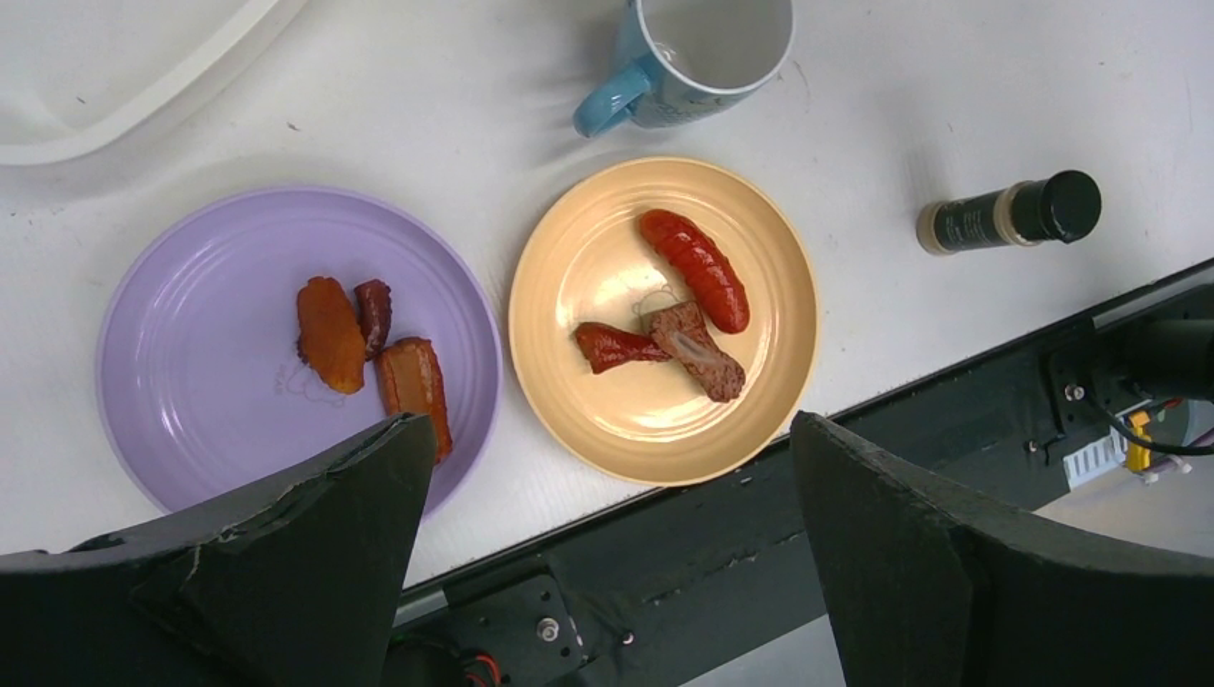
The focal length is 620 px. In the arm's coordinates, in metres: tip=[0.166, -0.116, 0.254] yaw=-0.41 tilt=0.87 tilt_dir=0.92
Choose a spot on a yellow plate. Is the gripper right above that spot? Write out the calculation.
Yellow plate: at (634, 418)
Spot straight below the gripper: (514, 369)
Offset right in the image: about 0.077 m
Offset up in the image: about -0.033 m
Image right, in the arm's axes = (cos(yaw), sin(yaw)) = (cos(-0.41), sin(-0.41)) = (0.917, -0.399)
Image up, in the arm's axes = (-sin(yaw), cos(yaw)) = (0.399, 0.917)
Move = offset right * image right + offset up * image up = 0.077 * (0.917, -0.399) + (-0.033) * (0.399, 0.917) = (0.057, -0.061) m
Goal = tip + move = (0.166, -0.116) + (0.057, -0.061) = (0.223, -0.177) m
Length of the move = sqrt(0.057^2 + (-0.061)^2) = 0.083 m
Lined up (within 0.02 m)? 0.083 >= 0.02, so no
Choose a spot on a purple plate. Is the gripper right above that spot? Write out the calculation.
Purple plate: at (221, 411)
Spot straight below the gripper: (514, 369)
Offset right in the image: about -0.157 m
Offset up in the image: about -0.021 m
Image right, in the arm's axes = (cos(yaw), sin(yaw)) = (cos(-0.41), sin(-0.41)) = (0.917, -0.399)
Image up, in the arm's axes = (-sin(yaw), cos(yaw)) = (0.399, 0.917)
Move = offset right * image right + offset up * image up = -0.157 * (0.917, -0.399) + (-0.021) * (0.399, 0.917) = (-0.152, 0.043) m
Goal = tip + move = (0.166, -0.116) + (-0.152, 0.043) = (0.014, -0.073) m
Length of the move = sqrt((-0.152)^2 + 0.043^2) = 0.158 m
Lined up (within 0.02 m)? 0.158 >= 0.02, so no
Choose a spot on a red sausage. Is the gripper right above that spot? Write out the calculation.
Red sausage: at (672, 232)
Spot straight below the gripper: (514, 369)
Offset right in the image: about 0.094 m
Offset up in the image: about 0.081 m
Image right, in the arm's axes = (cos(yaw), sin(yaw)) = (cos(-0.41), sin(-0.41)) = (0.917, -0.399)
Image up, in the arm's axes = (-sin(yaw), cos(yaw)) = (0.399, 0.917)
Move = offset right * image right + offset up * image up = 0.094 * (0.917, -0.399) + 0.081 * (0.399, 0.917) = (0.119, 0.037) m
Goal = tip + move = (0.166, -0.116) + (0.119, 0.037) = (0.285, -0.079) m
Length of the move = sqrt(0.119^2 + 0.037^2) = 0.125 m
Lined up (within 0.02 m)? 0.125 >= 0.02, so no
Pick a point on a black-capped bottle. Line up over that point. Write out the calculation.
Black-capped bottle: at (1030, 213)
Spot straight below the gripper: (514, 369)
Offset right in the image: about 0.289 m
Offset up in the image: about 0.090 m
Image right, in the arm's axes = (cos(yaw), sin(yaw)) = (cos(-0.41), sin(-0.41)) = (0.917, -0.399)
Image up, in the arm's axes = (-sin(yaw), cos(yaw)) = (0.399, 0.917)
Move = offset right * image right + offset up * image up = 0.289 * (0.917, -0.399) + 0.090 * (0.399, 0.917) = (0.301, -0.033) m
Goal = tip + move = (0.166, -0.116) + (0.301, -0.033) = (0.467, -0.149) m
Length of the move = sqrt(0.301^2 + (-0.033)^2) = 0.303 m
Lined up before the move (within 0.02 m)? 0.303 >= 0.02, so no
